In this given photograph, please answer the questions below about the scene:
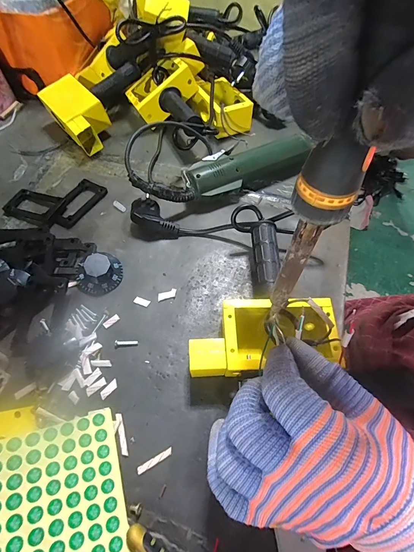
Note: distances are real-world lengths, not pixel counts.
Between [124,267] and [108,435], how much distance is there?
0.172 meters

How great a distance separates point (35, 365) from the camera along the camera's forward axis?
282 millimetres

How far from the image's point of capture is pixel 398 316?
34.3 centimetres

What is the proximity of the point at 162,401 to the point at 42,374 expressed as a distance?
11.6cm

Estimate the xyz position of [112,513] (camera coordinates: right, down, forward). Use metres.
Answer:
(-0.070, 0.176, 0.220)

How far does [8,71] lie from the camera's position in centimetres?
52.3

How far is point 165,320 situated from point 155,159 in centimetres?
26.3

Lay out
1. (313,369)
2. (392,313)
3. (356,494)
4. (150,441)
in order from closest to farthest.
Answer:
(356,494) < (313,369) < (150,441) < (392,313)

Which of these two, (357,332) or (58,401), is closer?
(58,401)

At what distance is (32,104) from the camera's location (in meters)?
0.534

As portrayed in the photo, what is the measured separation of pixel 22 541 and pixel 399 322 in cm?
39.0

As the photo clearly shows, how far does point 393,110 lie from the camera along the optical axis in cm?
7.4

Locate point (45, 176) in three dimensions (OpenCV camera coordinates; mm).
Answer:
(-233, -144, 427)

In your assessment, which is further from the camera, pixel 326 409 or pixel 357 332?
pixel 357 332

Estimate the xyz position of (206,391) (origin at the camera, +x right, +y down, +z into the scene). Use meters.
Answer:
(-0.001, 0.105, 0.271)

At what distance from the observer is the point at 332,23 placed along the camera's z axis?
0.075 meters

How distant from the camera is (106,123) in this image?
45.8 centimetres

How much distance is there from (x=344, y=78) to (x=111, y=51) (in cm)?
54.5

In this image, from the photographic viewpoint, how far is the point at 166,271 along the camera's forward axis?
1.120ft

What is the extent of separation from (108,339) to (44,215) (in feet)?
0.647

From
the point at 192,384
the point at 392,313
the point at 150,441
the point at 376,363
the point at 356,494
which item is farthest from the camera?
the point at 392,313

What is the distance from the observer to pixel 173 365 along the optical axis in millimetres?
286

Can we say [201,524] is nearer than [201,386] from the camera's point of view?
Yes
